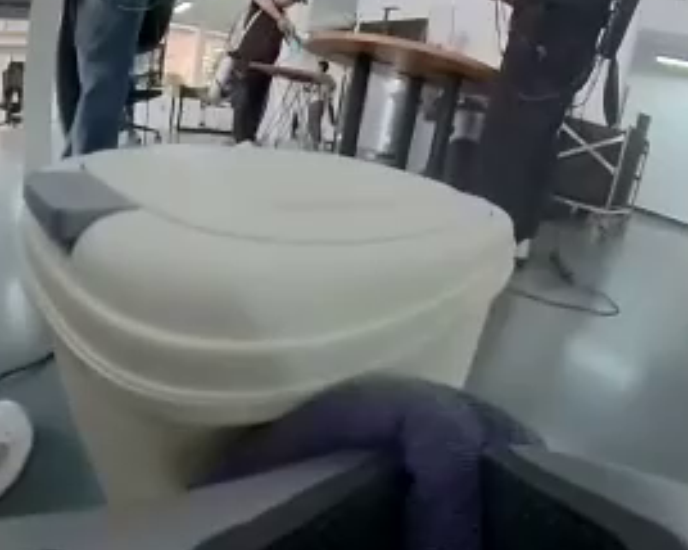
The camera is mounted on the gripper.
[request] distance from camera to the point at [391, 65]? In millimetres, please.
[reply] 1595 millimetres.
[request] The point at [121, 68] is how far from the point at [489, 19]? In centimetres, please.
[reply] Approximately 360.8 centimetres.
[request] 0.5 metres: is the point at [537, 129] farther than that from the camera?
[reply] yes
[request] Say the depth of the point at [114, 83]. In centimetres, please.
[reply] I'd estimate 115.6 centimetres.
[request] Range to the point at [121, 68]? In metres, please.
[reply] Somewhere near 1.156 metres.
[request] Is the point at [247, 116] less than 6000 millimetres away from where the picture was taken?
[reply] yes
